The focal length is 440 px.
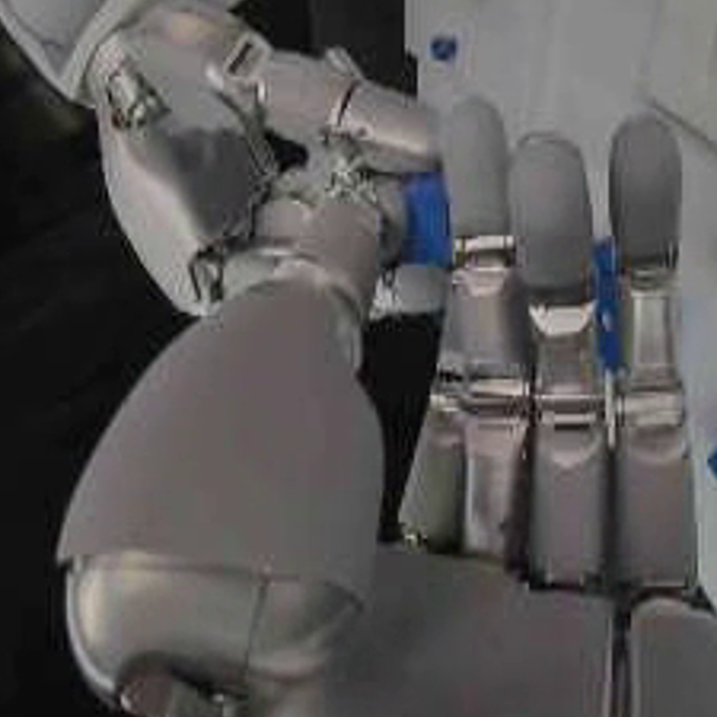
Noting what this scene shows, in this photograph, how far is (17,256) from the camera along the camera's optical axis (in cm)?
111.5

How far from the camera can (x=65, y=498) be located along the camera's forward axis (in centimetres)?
69.7

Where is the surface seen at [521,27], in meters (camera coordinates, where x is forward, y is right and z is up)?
(0.178, 0.079, 0.129)

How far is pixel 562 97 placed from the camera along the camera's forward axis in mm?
182

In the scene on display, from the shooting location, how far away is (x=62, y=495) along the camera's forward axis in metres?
0.697

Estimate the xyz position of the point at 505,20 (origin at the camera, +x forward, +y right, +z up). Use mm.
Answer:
(185, 74, 137)

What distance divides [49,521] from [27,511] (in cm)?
6.4

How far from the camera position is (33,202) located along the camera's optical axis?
3.909 feet

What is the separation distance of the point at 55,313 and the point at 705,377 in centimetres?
124.0

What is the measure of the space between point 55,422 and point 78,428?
6.9 cm

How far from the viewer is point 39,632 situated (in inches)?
22.18

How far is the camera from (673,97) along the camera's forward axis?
121 millimetres

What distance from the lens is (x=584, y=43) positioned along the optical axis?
156 millimetres

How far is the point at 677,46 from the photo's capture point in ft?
0.368

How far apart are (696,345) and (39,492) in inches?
37.66

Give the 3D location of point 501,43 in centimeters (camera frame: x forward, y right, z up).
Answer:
(19.4, 7.4, 13.1)
